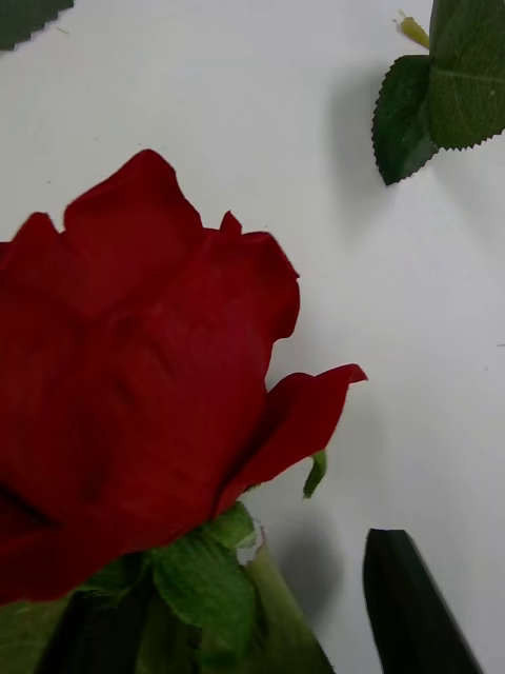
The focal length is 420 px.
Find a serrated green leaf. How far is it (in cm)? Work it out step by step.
Pixel: (402, 139)
Endpoints: (398, 59), (406, 177)
Size in the image = √((406 - 398)² + (177 - 59)²) = 118 px
Physical size ≈ 4.3 cm
Depth = focal length × physical size / size in the image = 420 × 4.3 / 118 = 15.3 cm
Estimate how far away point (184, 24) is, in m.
0.139
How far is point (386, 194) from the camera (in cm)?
14.3
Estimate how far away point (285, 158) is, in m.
0.137
